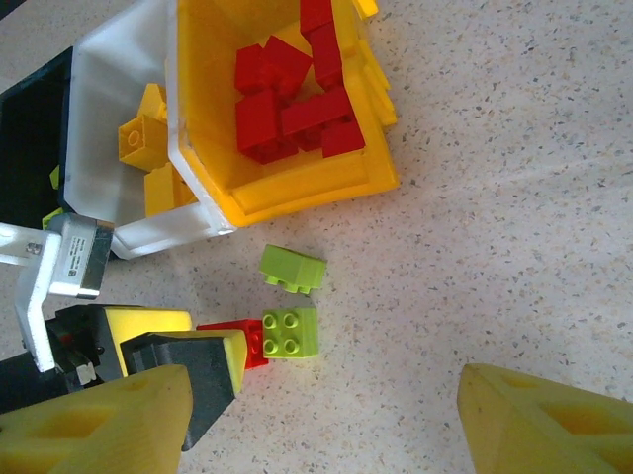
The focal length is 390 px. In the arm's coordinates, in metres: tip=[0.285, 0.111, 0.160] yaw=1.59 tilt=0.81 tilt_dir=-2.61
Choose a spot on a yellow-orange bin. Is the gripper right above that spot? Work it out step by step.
Yellow-orange bin: at (297, 188)
Spot straight below the gripper: (443, 352)
Offset right in the picture ~ -0.071 m
Offset up in the picture ~ 0.099 m
Picture right, in the arm's axes = (cos(yaw), sin(yaw)) = (cos(1.59), sin(1.59)) = (-0.019, 1.000)
Picture up, in the arm's axes = (-sin(yaw), cos(yaw)) = (-1.000, -0.019)
Move = offset right * picture right + offset up * picture up = -0.071 * (-0.019, 1.000) + 0.099 * (-1.000, -0.019) = (-0.098, -0.073) m
Goal = tip + move = (0.285, 0.111) + (-0.098, -0.073) = (0.187, 0.038) m
Distance to move = sqrt((-0.098)**2 + (-0.073)**2) = 0.122 m
Lined up (within 0.02 m)? 0.122 >= 0.02, so no
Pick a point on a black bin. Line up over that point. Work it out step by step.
Black bin: at (36, 118)
Spot straight below the gripper: (443, 352)
Offset right in the picture ~ -0.372 m
Offset up in the picture ~ 0.225 m
Picture right, in the arm's axes = (cos(yaw), sin(yaw)) = (cos(1.59), sin(1.59)) = (-0.019, 1.000)
Picture up, in the arm's axes = (-sin(yaw), cos(yaw)) = (-1.000, -0.019)
Move = offset right * picture right + offset up * picture up = -0.372 * (-0.019, 1.000) + 0.225 * (-1.000, -0.019) = (-0.218, -0.376) m
Goal = tip + move = (0.285, 0.111) + (-0.218, -0.376) = (0.067, -0.265) m
Distance to move = sqrt((-0.218)**2 + (-0.376)**2) = 0.435 m
Already lined up (within 0.02 m)? 0.435 >= 0.02, so no
